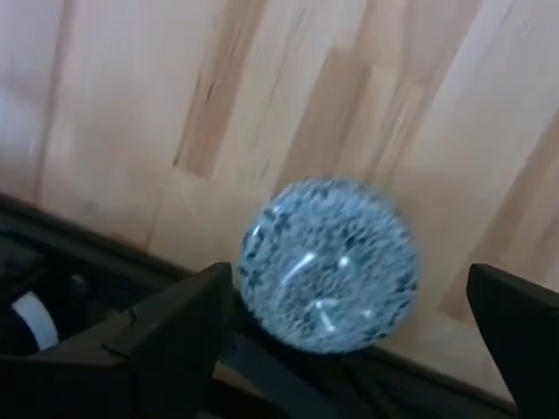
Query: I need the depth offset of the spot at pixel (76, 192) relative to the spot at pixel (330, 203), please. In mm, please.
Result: 49 millimetres farther.
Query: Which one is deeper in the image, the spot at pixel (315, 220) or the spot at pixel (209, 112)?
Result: The spot at pixel (209, 112) is farther.
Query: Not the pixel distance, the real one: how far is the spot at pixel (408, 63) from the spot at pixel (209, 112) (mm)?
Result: Close to 85 millimetres.
